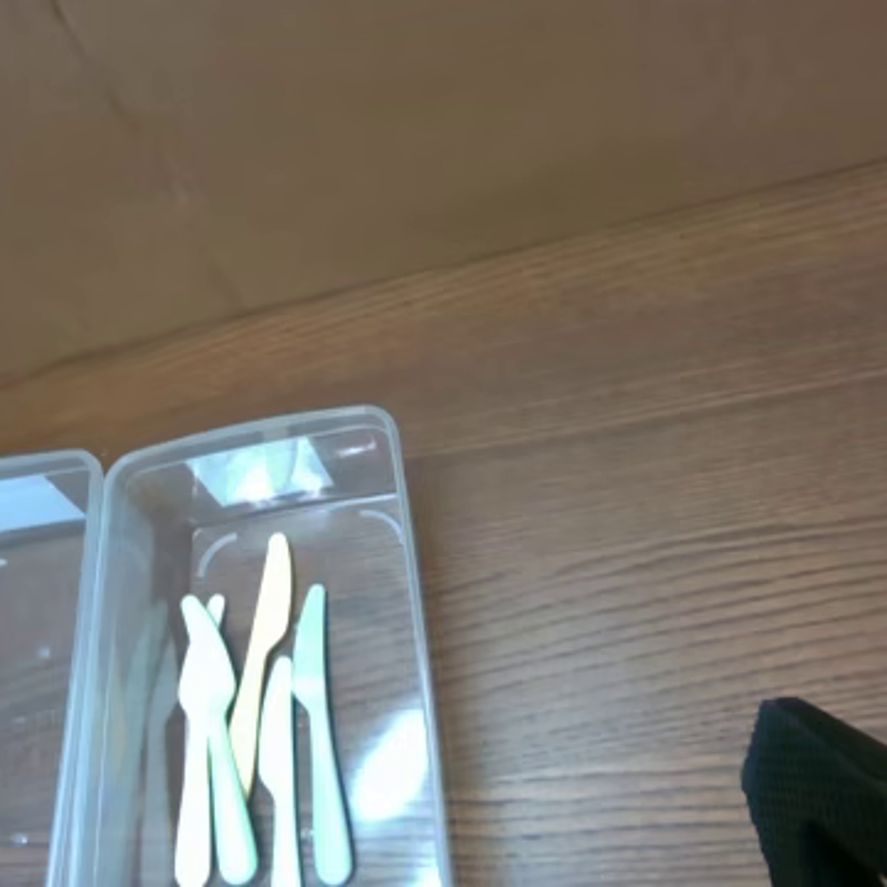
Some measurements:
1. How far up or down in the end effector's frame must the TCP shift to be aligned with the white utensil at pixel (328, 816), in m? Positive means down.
0.310
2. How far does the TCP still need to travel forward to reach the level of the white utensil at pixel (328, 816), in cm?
25.0
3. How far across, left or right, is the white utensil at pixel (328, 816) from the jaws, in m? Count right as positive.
-0.018
